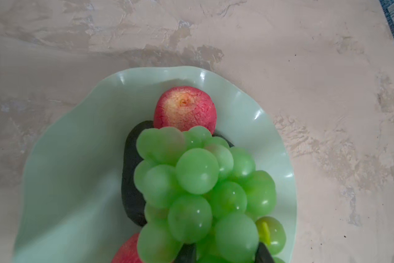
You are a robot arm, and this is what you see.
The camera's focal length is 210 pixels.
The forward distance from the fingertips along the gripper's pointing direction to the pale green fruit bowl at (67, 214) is 5.3 centimeters.
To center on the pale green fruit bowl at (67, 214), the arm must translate left.
